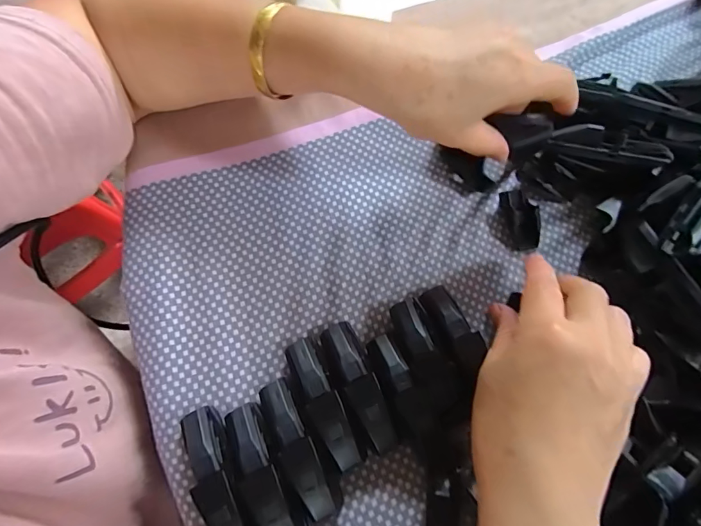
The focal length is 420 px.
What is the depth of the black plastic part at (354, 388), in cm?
23.8
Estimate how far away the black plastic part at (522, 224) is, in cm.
28.3
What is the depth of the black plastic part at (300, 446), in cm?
22.8
